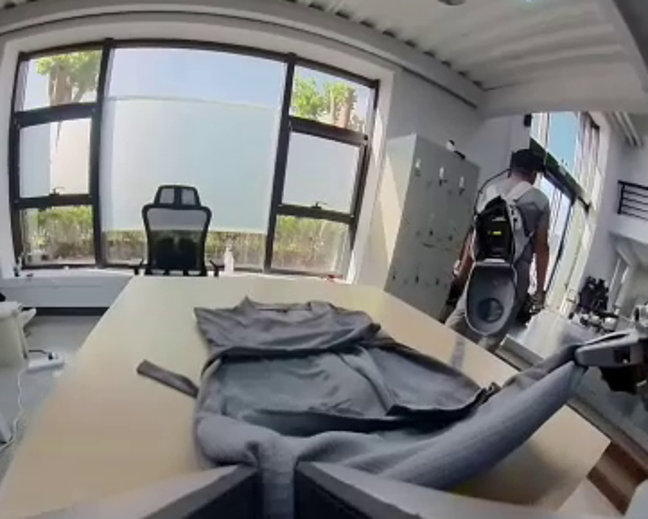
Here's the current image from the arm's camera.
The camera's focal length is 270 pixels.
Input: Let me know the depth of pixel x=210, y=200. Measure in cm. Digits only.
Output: 249.2
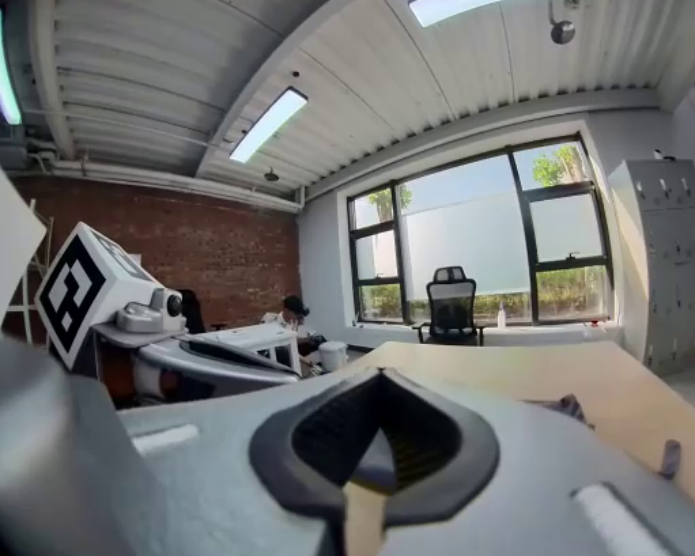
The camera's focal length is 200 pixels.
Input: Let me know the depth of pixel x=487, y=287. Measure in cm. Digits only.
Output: 210.5
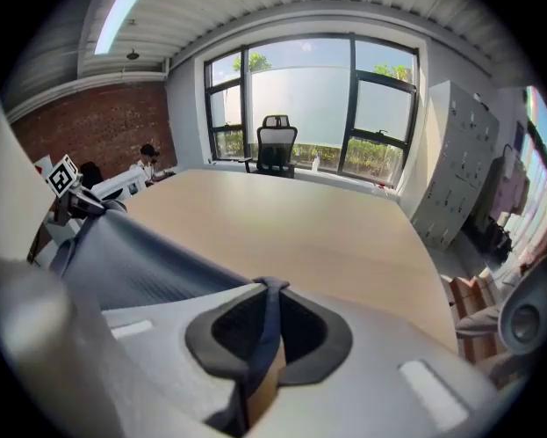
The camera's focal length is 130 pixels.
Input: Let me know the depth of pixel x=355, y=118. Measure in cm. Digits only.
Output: 137.6
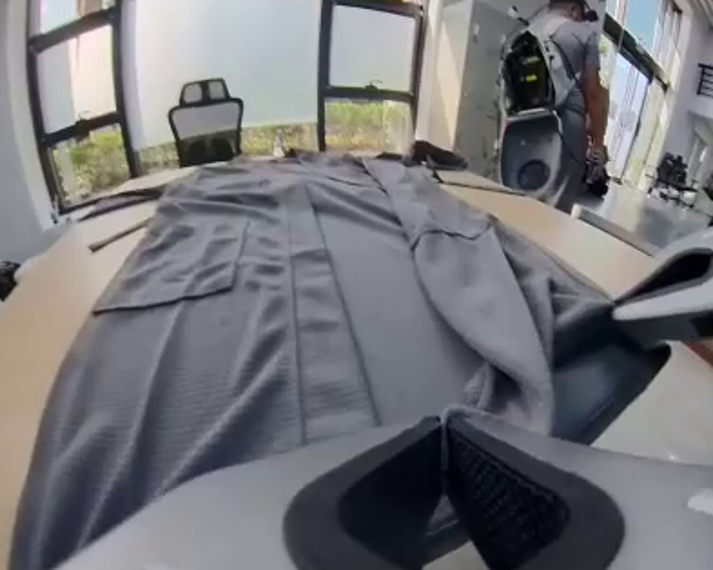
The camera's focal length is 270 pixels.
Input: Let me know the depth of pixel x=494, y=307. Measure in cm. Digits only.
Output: 19.0
